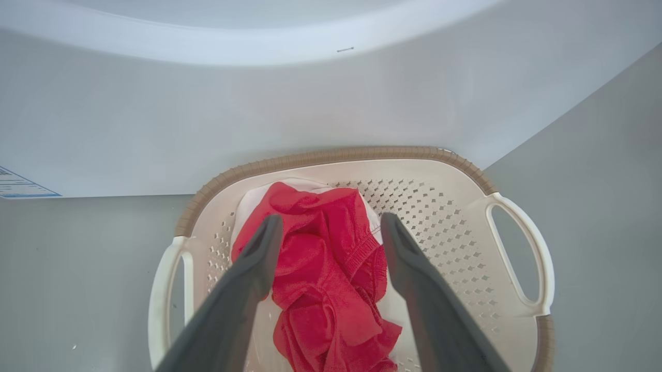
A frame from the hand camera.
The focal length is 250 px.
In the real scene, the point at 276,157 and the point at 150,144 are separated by 4.0 inches, point to point.
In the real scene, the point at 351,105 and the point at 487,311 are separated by 8.3 inches, point to point.
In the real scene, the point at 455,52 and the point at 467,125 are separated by 3.7 inches, point to point.
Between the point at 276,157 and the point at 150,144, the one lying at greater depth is the point at 276,157.
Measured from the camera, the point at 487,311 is 8.5 inches away.
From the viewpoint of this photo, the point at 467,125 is 8.8 inches away.
